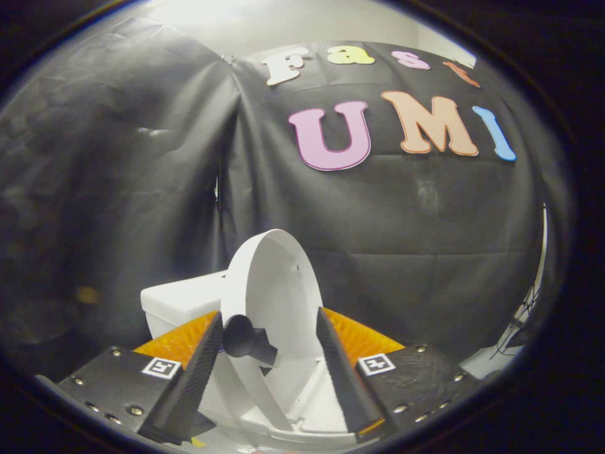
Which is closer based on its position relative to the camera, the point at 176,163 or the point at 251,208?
the point at 176,163

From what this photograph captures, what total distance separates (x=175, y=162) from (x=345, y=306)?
0.847 meters

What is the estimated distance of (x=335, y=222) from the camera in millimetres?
758

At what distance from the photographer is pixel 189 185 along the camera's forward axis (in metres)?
0.595

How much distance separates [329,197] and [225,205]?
40.1 centimetres

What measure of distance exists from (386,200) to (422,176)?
0.182m

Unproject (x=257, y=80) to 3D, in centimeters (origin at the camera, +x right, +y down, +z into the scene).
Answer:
(-21.8, -100.8, 91.1)

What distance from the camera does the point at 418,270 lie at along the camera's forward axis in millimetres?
644

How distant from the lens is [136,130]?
43.8 centimetres

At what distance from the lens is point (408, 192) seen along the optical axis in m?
0.672

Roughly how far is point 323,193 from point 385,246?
318 millimetres

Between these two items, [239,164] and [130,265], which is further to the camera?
[239,164]

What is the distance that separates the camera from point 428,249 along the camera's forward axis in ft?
2.090

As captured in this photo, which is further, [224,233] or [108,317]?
[224,233]

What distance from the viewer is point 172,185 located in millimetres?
541

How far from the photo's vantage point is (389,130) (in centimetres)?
68.2

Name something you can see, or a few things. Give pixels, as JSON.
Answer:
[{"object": "white round lid", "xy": [275, 278]}, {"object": "dark round knob", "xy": [242, 338]}]

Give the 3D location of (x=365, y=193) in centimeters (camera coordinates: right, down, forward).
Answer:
(23.2, -14.1, 72.7)
